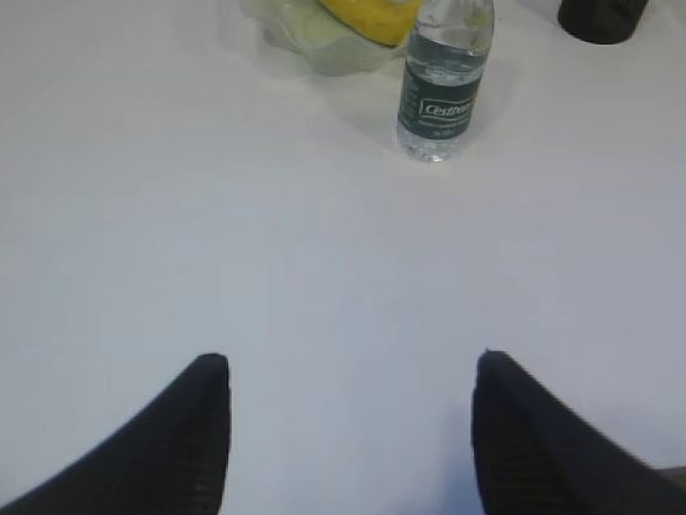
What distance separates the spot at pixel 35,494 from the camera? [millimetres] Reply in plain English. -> I'd estimate 74mm.
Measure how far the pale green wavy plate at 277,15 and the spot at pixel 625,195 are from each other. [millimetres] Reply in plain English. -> roughly 371mm
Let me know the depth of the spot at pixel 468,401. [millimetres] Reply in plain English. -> It's 388mm away.
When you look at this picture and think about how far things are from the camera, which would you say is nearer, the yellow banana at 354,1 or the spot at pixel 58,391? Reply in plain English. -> The spot at pixel 58,391 is closer.
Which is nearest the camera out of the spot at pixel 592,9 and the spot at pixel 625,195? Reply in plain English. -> The spot at pixel 625,195 is closer to the camera.
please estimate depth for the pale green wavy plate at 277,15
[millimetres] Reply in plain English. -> Estimated at 610mm.
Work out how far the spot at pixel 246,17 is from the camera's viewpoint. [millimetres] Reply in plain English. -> 621mm or so.
